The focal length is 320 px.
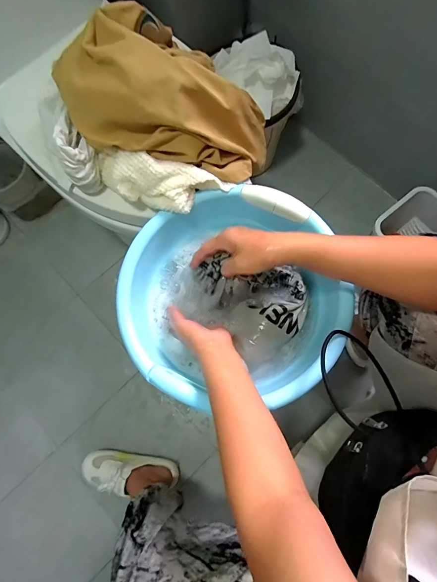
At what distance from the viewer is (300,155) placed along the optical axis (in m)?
1.044

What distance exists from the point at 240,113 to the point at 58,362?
84.0 centimetres

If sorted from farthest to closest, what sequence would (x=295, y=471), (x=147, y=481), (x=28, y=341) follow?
(x=28, y=341) → (x=147, y=481) → (x=295, y=471)

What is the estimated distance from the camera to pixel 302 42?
938 mm

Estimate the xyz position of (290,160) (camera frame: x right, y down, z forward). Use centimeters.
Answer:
(23.8, -42.9, 104.4)

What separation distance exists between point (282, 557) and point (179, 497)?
0.510 m

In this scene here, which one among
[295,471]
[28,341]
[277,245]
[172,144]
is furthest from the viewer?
[28,341]

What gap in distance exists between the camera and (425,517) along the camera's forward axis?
0.226 m

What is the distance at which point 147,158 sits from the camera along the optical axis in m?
0.466

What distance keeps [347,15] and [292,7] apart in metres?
0.145

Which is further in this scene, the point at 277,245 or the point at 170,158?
the point at 170,158

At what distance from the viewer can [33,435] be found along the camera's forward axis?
892mm

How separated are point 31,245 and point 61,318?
25.8cm

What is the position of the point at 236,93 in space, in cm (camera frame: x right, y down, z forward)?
(2.6, -27.7, 45.3)

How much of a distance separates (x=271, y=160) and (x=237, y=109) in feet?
1.966

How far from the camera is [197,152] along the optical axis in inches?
18.49

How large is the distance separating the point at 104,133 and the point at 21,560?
41.28 inches

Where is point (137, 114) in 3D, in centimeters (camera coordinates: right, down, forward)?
(-10.8, -23.8, 44.0)

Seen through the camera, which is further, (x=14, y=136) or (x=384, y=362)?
(x=14, y=136)

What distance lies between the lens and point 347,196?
105.2 centimetres

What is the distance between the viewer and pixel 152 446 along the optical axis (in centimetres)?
86.0

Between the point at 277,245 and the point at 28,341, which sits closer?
the point at 277,245

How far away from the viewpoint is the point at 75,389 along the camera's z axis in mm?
931
